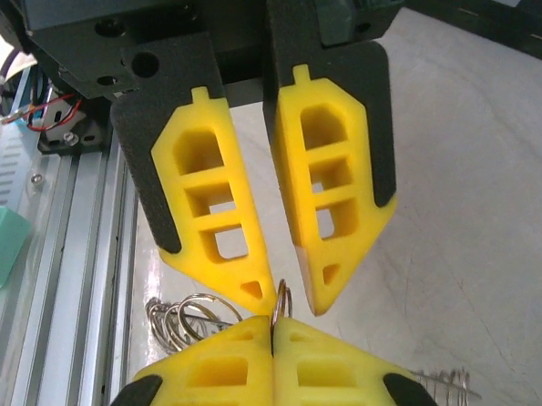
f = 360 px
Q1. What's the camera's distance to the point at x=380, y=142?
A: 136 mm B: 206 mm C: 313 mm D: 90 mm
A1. D: 90 mm

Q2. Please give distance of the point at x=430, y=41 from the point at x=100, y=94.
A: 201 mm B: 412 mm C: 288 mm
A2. B: 412 mm

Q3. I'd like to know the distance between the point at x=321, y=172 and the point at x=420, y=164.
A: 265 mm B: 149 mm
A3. A: 265 mm

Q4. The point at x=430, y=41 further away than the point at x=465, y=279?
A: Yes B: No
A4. A: Yes

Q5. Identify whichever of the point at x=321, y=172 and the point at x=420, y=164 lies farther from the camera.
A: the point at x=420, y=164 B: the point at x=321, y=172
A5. A: the point at x=420, y=164

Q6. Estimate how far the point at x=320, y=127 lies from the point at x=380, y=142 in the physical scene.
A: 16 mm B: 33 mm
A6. A: 16 mm

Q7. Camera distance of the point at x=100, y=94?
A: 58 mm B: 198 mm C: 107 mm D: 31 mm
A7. C: 107 mm

